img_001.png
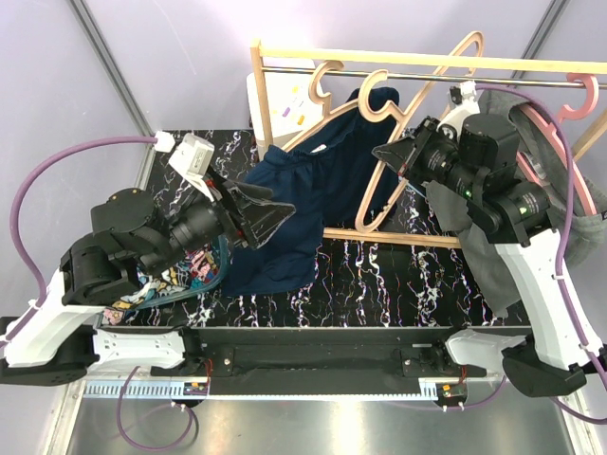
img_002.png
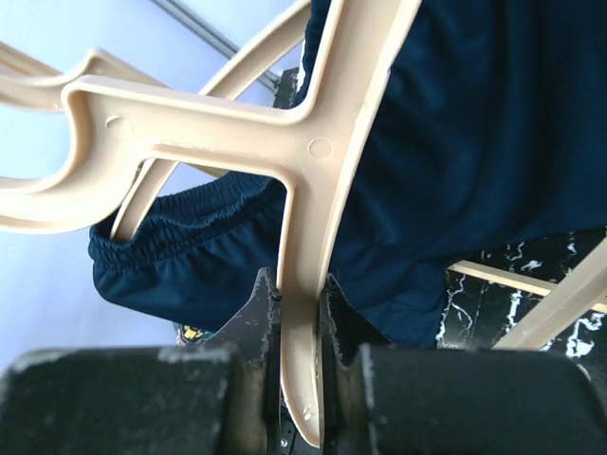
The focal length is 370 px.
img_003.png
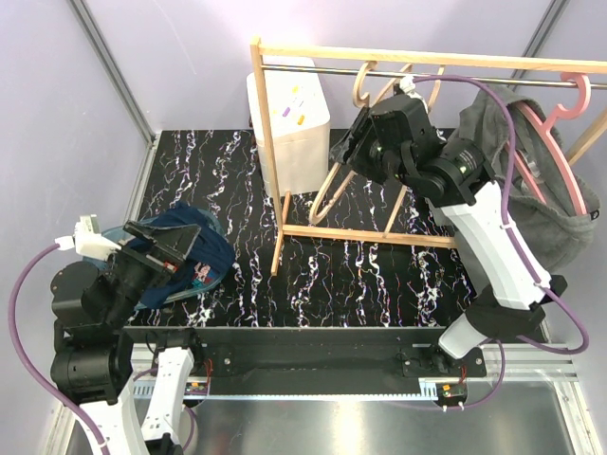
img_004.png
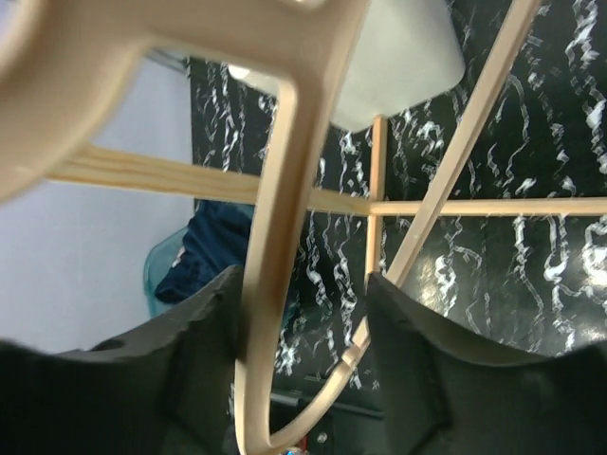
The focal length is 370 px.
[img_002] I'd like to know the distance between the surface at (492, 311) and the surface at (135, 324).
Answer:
approximately 73.0 cm
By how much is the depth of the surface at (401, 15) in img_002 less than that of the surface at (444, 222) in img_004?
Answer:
43.0 cm
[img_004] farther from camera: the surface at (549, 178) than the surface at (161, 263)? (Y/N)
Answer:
N
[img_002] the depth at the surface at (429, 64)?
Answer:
approximately 19.1 cm
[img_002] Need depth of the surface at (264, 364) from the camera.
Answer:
approximately 6.5 cm
